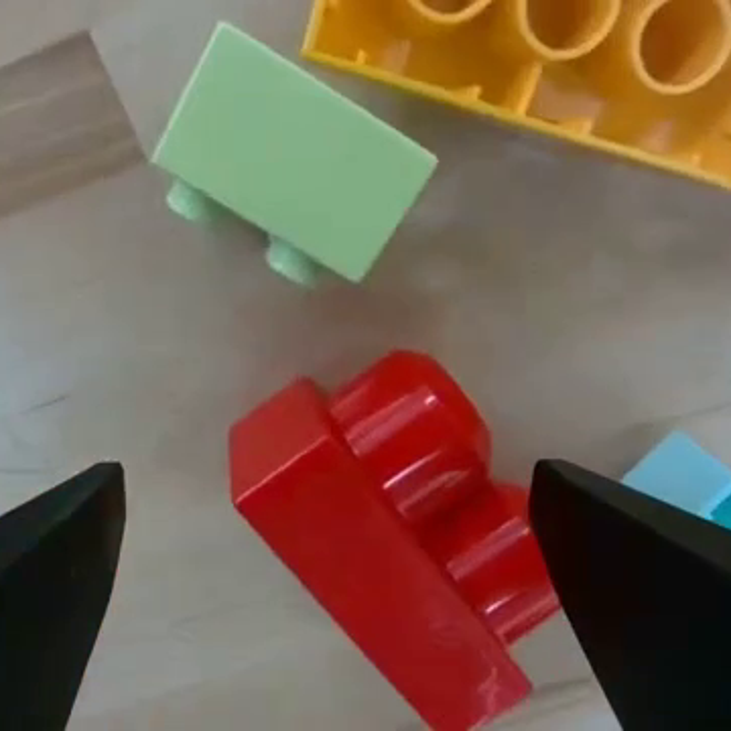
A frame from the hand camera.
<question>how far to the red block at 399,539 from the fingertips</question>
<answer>Approximately 1.4 cm</answer>
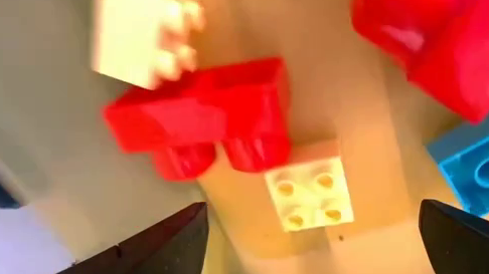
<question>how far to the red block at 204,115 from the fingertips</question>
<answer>Approximately 5.4 cm</answer>
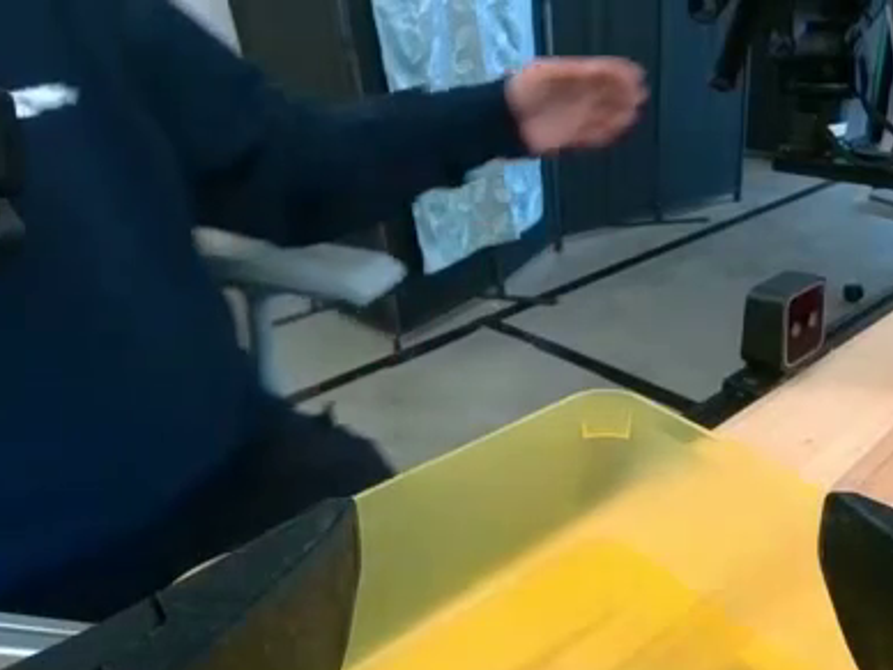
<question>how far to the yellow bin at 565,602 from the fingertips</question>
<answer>Approximately 18.9 cm</answer>
